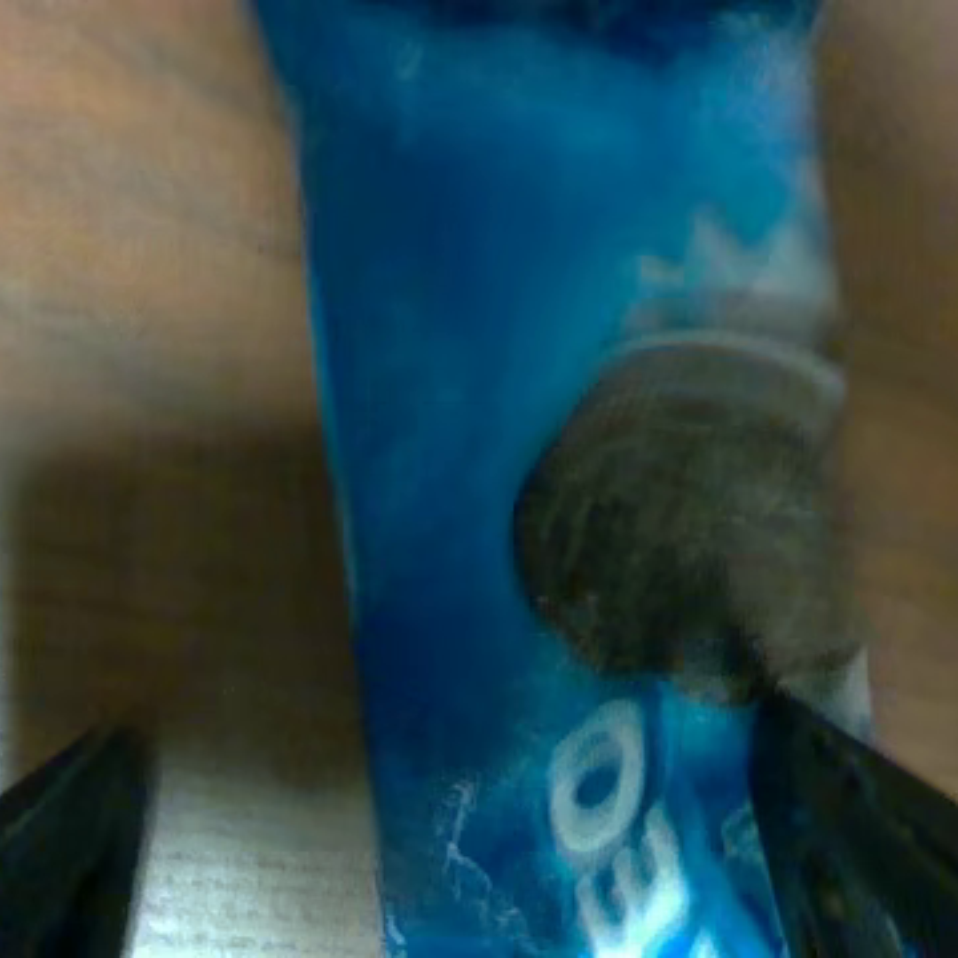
- I need to point straight at the blue pack at (562, 174). How much left/right, how much up/down (centimetres)? No need to be exact.
- Right 2 cm; up 6 cm.
- What distance is the blue pack at (562, 174) from the camera at (centimetres)? No need to be exact.
- ~9 cm.
